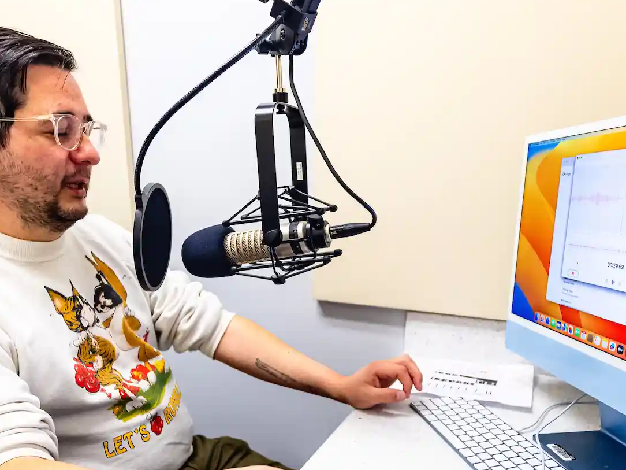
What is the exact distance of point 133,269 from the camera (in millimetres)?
1063

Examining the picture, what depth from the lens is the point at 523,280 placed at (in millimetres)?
855

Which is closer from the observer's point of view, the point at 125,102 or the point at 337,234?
the point at 337,234

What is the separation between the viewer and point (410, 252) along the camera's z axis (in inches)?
44.5

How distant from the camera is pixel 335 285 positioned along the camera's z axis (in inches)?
47.8

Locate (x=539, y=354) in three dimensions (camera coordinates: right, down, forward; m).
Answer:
(0.40, 0.21, 0.81)

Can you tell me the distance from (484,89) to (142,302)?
2.83 ft

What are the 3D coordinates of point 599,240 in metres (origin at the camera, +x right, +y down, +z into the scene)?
(0.43, 0.01, 0.68)

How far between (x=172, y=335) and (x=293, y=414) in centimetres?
47

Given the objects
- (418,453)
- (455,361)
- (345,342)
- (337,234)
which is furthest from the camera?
(345,342)

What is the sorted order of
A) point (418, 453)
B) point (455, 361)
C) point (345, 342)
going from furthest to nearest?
point (345, 342) → point (455, 361) → point (418, 453)

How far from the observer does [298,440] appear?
135cm

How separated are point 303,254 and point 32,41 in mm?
734

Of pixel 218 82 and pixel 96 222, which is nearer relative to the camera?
pixel 96 222

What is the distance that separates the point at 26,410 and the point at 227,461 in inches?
19.3

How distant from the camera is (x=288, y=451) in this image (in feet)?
4.51

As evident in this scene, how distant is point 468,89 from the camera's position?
1026 millimetres

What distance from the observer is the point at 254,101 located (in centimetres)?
127

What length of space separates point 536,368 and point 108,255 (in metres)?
0.95

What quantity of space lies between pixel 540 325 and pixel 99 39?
1361 mm

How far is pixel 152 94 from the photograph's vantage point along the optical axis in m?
1.40

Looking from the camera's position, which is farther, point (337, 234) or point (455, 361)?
point (455, 361)

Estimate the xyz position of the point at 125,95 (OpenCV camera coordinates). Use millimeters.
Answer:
(-537, -402, 1421)
